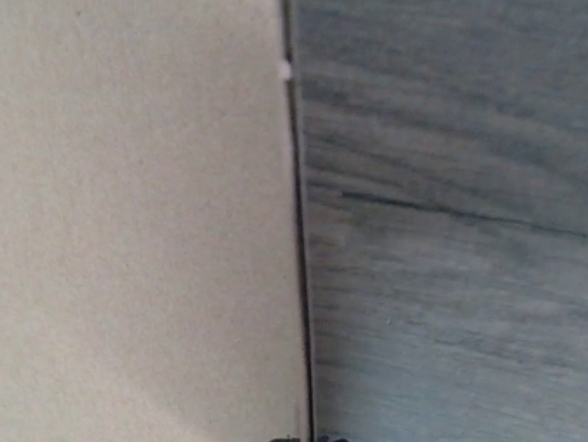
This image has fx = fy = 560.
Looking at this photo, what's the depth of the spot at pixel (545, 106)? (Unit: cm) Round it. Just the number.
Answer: 16
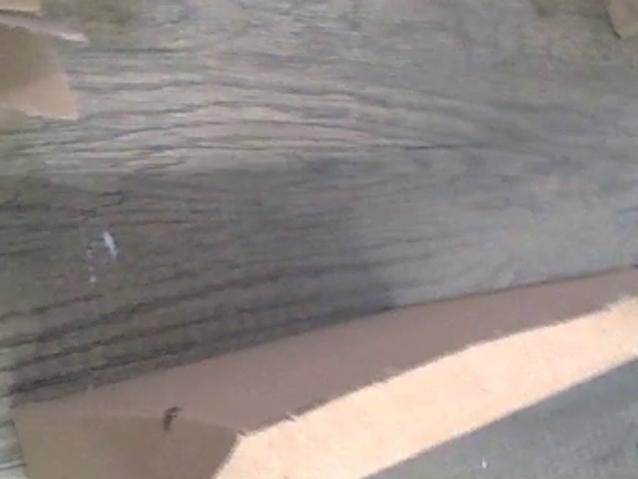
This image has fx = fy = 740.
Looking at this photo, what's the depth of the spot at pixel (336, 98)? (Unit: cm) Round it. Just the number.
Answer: 41
